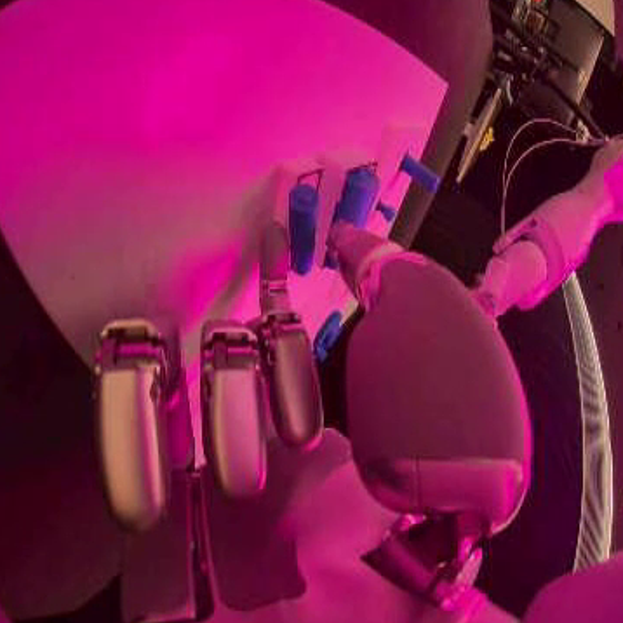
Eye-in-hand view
Q: Give me the range from the camera to the board at (134, 140). Use inches.
A: Approximately 2.1 in.
Q: In this image, is the point at (524, 296) over 20 in away from the camera? True or false?
A: False.
Q: Order the point at (387, 194) and the point at (241, 147) by distance to the camera: which is closest?
A: The point at (241, 147).
Q: Tell me how far it is between the board at (134, 140) and the point at (338, 60). Use inches.
A: Approximately 4.0 in.
Q: Tell me the distance from the camera to the point at (338, 60). Use inches.
A: Approximately 3.7 in.
Q: camera to the point at (204, 155) distance pls
Use inches.
A: Approximately 3.0 in.
Q: In terms of distance to the camera, which is greater: the point at (133, 254) or the point at (251, 241)?
A: The point at (251, 241).
Q: Estimate the true distance between the point at (251, 241) and the point at (133, 254). Use inches.
A: Approximately 2.5 in.
